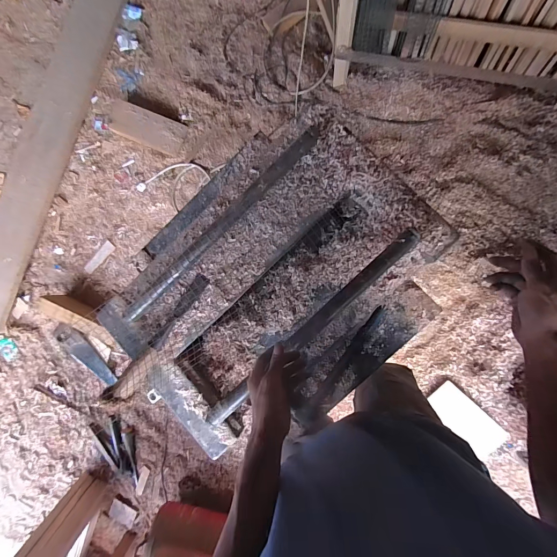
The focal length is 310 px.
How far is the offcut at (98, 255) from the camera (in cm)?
155.9
